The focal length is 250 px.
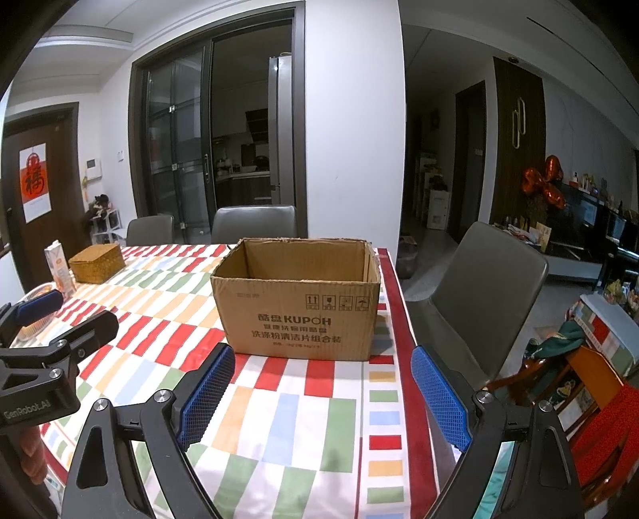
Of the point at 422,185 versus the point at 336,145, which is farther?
the point at 422,185

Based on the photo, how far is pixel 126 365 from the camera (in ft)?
1.079

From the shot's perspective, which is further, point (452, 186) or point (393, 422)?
point (452, 186)

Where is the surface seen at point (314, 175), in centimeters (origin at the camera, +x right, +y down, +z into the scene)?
(-5.2, -60.8, 141.9)

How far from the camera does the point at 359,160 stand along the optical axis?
134.4 cm

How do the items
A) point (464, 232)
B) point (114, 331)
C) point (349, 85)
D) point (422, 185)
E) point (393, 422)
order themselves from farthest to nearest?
point (422, 185)
point (464, 232)
point (349, 85)
point (393, 422)
point (114, 331)

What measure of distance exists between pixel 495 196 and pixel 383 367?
2.417 metres

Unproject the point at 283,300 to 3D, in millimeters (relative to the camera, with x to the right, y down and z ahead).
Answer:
(-51, 33, 319)

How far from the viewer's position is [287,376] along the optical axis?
13.76 inches

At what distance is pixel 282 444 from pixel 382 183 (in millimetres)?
1435

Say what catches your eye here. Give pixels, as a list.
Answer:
- cluttered low table [609, 327]

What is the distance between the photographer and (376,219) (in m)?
1.507

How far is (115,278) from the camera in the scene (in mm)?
634

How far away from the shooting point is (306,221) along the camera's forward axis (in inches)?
61.72

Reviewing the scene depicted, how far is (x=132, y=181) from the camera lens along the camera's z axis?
5.069 feet

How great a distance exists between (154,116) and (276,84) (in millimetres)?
1070

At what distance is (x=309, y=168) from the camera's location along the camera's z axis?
140.2cm

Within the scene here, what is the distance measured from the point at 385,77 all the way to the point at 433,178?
2.603 meters
